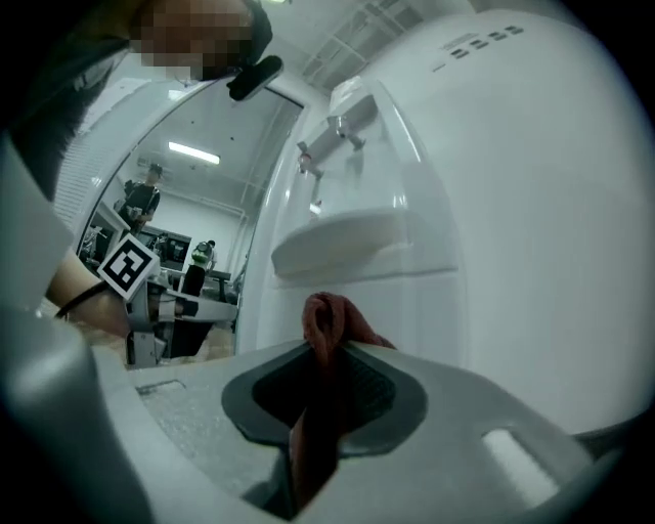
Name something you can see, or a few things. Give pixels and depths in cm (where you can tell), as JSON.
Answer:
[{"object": "dispenser", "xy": [430, 307]}, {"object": "cloth", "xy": [330, 323], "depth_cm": 10.1}]

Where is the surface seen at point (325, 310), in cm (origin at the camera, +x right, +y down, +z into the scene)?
(-0.1, 3.4, 10.4)

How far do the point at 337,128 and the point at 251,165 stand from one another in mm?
3946

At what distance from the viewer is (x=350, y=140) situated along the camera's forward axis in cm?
22.5

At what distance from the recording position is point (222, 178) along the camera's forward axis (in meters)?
3.19

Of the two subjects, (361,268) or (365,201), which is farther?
(365,201)

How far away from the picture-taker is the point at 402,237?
110 millimetres

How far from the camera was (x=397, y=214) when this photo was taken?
0.364 ft

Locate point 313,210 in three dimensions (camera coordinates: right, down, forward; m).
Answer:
(-0.027, -0.099, 0.286)

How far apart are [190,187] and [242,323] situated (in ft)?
15.29

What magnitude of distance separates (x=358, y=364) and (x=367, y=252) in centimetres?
8.3

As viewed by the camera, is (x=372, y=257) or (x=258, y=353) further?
(x=372, y=257)

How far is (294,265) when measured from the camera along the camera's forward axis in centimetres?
19.4

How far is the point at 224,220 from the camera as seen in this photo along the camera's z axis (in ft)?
12.82

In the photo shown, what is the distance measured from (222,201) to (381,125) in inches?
194.90

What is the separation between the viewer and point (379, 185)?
0.572ft

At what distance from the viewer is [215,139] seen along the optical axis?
7.855 ft

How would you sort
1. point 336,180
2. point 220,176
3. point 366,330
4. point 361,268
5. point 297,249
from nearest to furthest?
point 366,330
point 361,268
point 297,249
point 336,180
point 220,176
